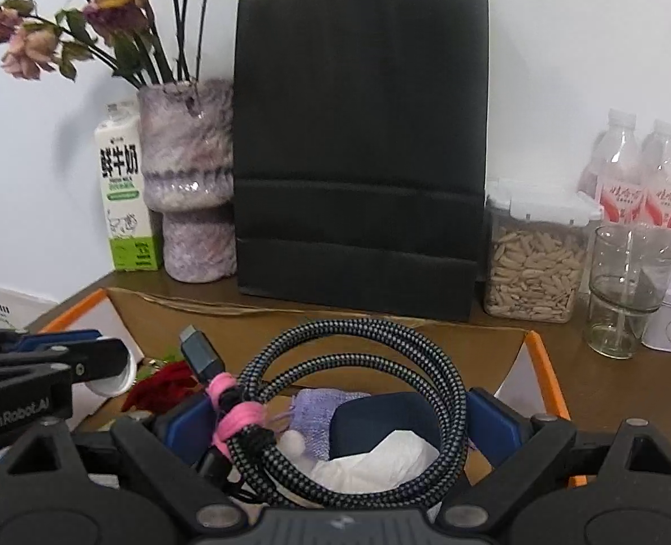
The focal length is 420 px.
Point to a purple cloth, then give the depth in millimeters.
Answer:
(320,407), 274 millimeters

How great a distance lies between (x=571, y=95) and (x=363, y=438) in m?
0.43

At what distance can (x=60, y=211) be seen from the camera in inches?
27.28

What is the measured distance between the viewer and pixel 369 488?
0.525ft

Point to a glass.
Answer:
[626,292]

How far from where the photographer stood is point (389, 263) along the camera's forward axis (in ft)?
1.35

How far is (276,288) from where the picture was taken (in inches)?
17.98

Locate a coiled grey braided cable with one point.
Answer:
(434,394)

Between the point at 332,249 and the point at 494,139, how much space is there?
22.8 cm

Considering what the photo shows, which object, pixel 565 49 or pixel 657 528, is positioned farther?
pixel 565 49

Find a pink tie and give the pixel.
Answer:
(235, 416)

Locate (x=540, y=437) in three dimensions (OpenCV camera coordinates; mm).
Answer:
(44, 35, 78)

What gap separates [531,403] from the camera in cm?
21.0

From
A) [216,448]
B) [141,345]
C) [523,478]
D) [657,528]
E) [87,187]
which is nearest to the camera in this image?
[657,528]

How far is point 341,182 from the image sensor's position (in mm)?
401

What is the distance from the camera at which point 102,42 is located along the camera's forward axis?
411 mm

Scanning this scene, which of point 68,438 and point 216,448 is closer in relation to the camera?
point 68,438

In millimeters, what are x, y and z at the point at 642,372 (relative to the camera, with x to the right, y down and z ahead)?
(283, 89, 304)

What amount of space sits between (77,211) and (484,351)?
73.8 centimetres

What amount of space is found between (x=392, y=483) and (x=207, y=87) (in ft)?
1.36

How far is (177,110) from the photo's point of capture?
1.342ft
